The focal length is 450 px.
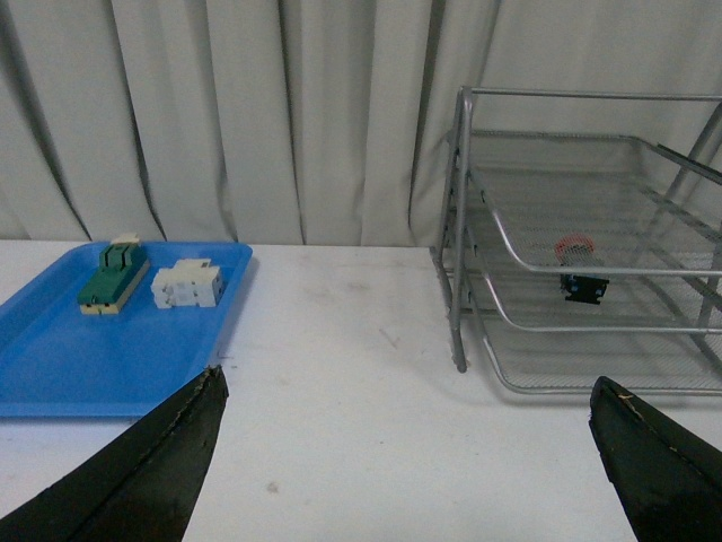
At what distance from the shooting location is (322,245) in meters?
0.74

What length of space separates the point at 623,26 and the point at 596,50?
3.6cm

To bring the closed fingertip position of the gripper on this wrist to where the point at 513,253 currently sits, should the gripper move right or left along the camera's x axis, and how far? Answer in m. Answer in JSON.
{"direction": "right", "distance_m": 0.114}

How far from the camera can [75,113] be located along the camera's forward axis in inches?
23.80

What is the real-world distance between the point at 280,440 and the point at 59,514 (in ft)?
1.20

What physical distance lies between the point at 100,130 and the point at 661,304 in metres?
0.79

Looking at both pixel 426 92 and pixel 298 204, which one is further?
pixel 298 204

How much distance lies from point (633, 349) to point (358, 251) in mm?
402

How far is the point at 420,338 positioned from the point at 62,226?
1.922 feet

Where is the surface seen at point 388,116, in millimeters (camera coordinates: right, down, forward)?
(38, -215, 602)

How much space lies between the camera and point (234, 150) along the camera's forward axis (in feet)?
2.06

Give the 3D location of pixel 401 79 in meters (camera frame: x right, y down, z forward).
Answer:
(0.052, -0.253, 0.574)

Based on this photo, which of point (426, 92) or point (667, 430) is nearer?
point (667, 430)

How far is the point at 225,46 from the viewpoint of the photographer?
1.798 ft

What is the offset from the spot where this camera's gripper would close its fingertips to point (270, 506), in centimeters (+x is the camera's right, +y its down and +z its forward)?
(-8.0, 15.9, 25.1)

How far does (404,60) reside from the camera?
0.56 m

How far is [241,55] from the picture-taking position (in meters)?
0.56

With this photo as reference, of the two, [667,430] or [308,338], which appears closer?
[667,430]

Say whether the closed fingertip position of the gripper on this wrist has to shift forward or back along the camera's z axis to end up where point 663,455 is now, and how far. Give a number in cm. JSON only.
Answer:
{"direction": "back", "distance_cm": 2.4}

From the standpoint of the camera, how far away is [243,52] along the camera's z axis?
0.56 meters

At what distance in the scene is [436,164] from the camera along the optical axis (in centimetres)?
64.8

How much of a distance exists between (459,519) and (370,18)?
0.55 meters

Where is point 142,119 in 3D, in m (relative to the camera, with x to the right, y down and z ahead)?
(-0.295, -0.214, 0.605)

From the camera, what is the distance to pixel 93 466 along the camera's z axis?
0.225 feet

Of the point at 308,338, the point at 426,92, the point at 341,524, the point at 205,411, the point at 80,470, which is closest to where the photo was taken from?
the point at 80,470

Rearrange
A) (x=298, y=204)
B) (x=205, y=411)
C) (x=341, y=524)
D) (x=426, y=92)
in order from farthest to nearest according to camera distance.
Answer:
(x=298, y=204), (x=426, y=92), (x=341, y=524), (x=205, y=411)

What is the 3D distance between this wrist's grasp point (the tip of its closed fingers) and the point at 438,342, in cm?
43.8
